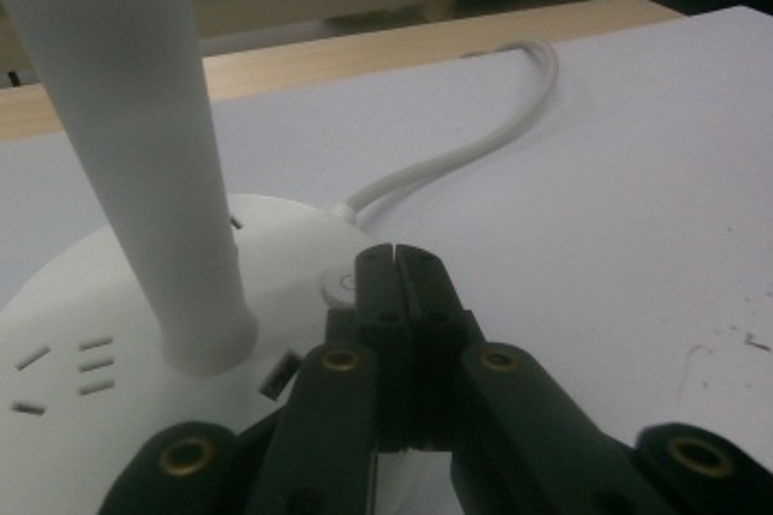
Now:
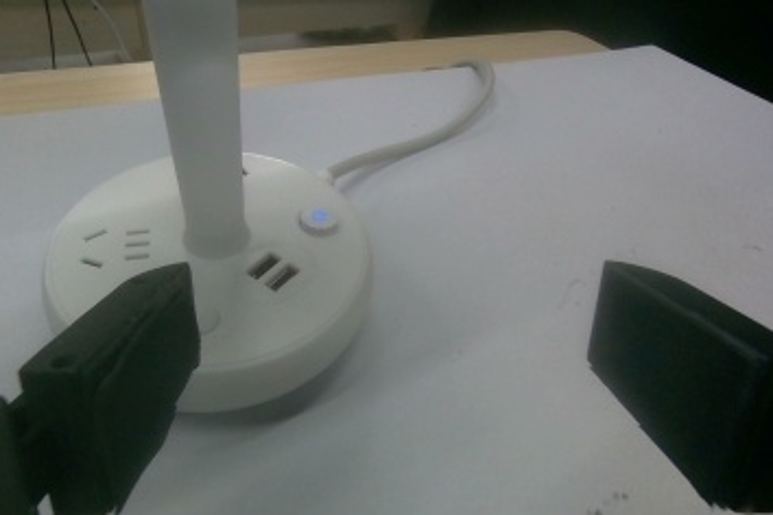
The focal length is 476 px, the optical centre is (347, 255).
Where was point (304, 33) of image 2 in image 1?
[327, 20]
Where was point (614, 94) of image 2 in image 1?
[705, 72]
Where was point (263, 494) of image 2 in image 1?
out of view
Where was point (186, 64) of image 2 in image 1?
[102, 115]
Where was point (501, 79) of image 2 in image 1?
[563, 62]
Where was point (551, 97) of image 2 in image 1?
[626, 81]
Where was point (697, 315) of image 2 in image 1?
on the gripper
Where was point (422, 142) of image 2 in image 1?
[474, 154]
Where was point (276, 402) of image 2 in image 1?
out of view
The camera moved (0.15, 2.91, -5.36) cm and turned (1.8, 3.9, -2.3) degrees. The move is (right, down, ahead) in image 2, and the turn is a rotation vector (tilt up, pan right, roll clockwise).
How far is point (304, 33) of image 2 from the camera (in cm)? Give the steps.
In image 1: (327, 20)
Lens distortion: small
Corrected for the turn = (327, 20) rotated by (-1.8, -3.9, 2.3) degrees = (304, 36)
Shift in y = 36 - 33 = 3 px, too small to triangulate
Estimated depth ≈ 147.9 cm
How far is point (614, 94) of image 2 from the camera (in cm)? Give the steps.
In image 1: (705, 72)
Lens distortion: small
Corrected for the turn = (705, 72) rotated by (-1.8, -3.9, 2.3) degrees = (659, 110)
Shift in x = 659 - 614 = 45 px
Pixels from centre = 659 - 347 = 312 px
Depth = (focal length * move right - pixels from centre * move ahead) / shift = (476 * 0.15 - 312 * (-5.36)) / 45 = (71.4 - (-1672.32)) / 45 = 1743.72 / 45 = 38.7 cm
